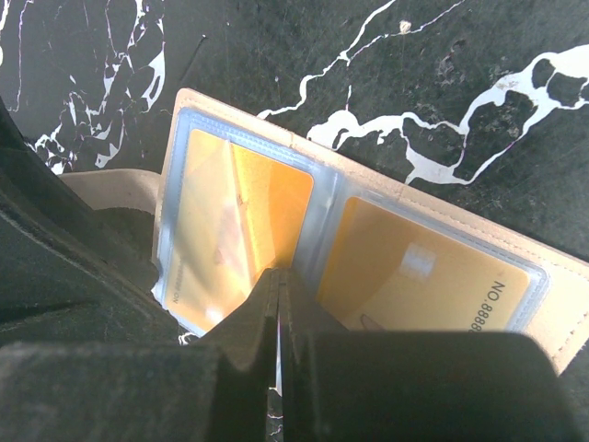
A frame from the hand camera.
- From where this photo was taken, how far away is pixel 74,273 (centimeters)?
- 11.9 centimeters.
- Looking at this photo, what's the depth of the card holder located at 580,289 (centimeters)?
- 10.3 centimeters.
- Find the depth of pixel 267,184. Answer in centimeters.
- 14.5 centimeters.
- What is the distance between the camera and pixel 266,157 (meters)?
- 0.144 meters.
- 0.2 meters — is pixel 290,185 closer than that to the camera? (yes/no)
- Yes.
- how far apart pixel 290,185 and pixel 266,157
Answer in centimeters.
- 1.4 centimeters.
